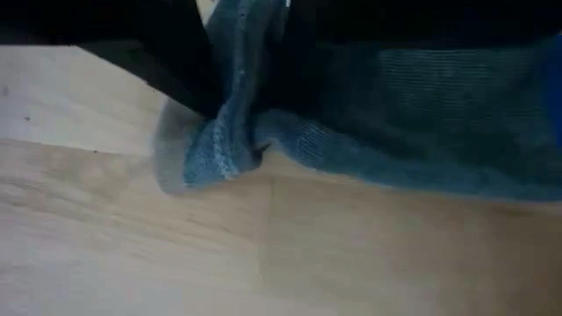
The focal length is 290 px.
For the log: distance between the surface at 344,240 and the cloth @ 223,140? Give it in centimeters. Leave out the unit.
5.2
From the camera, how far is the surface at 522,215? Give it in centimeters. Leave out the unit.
9.4
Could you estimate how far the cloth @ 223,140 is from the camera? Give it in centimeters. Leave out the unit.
8.3
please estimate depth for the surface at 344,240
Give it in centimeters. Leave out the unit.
9.4
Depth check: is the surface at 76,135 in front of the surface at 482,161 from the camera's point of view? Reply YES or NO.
NO
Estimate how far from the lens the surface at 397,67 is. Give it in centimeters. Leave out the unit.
8.7
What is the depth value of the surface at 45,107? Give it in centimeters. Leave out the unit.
10.5
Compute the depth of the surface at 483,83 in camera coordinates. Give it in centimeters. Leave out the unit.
8.5
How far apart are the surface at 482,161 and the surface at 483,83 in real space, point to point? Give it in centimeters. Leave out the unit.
2.4
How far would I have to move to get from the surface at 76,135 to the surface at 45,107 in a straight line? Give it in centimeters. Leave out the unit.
1.7
